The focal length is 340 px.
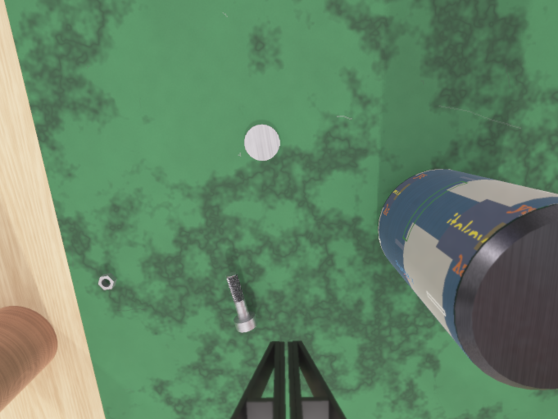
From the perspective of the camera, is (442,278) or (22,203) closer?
(442,278)

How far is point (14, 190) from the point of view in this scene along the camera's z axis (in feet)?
0.736

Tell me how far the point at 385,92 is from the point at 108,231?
7.86 inches

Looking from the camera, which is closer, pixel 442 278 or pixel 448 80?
pixel 442 278

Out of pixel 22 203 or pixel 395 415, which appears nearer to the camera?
pixel 22 203

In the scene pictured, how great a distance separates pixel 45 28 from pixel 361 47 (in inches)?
7.32

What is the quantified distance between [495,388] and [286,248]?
19.2 cm

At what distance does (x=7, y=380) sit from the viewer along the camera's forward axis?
204 mm

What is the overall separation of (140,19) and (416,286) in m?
0.211

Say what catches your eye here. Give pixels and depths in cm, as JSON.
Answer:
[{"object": "coin", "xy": [261, 142], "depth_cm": 21.2}, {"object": "nut", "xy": [103, 282], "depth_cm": 23.4}, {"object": "bolt", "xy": [244, 315], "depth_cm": 22.9}, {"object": "can", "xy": [490, 270], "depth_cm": 11.5}]

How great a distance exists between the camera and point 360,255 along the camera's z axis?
0.231 metres

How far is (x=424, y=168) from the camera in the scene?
8.55 inches

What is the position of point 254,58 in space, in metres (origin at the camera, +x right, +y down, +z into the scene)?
(-0.015, -0.089, 0.204)

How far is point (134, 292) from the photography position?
238 mm

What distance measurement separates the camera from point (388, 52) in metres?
0.202

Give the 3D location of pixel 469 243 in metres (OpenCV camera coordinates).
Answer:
(0.070, 0.013, 0.124)

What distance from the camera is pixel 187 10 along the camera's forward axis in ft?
0.650

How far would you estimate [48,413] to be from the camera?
0.264 meters
